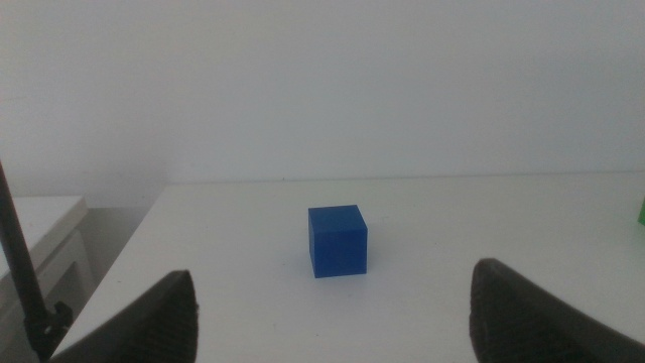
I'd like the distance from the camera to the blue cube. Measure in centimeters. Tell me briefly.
44.0 cm.
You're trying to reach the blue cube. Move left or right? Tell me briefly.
Should be right.
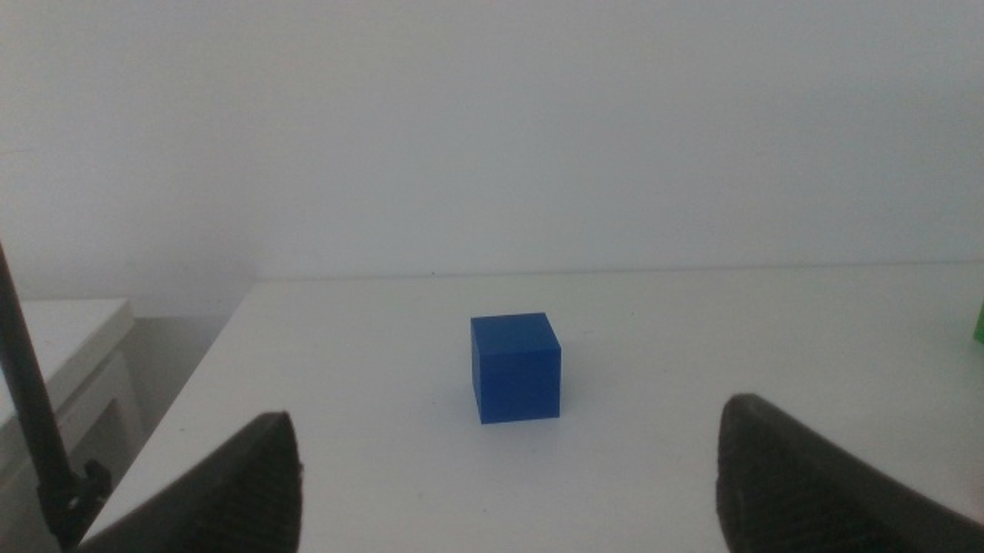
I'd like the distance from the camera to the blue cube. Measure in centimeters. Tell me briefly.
44.0 cm.
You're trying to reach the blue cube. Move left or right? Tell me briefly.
Should be right.
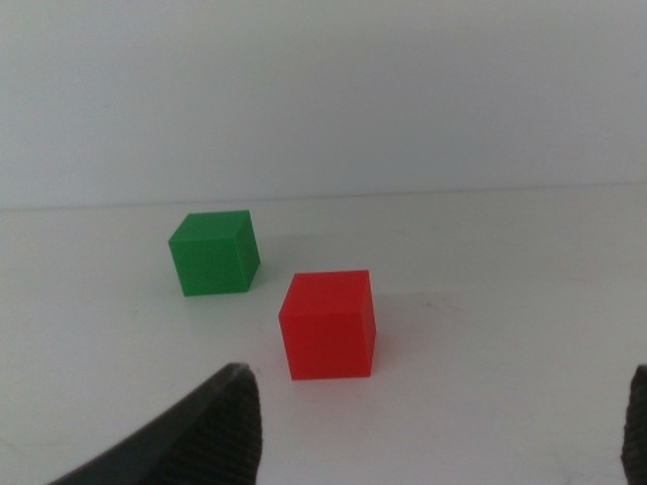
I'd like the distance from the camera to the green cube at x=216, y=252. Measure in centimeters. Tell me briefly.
47.4 cm.
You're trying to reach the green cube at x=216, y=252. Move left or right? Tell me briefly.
Should be left.
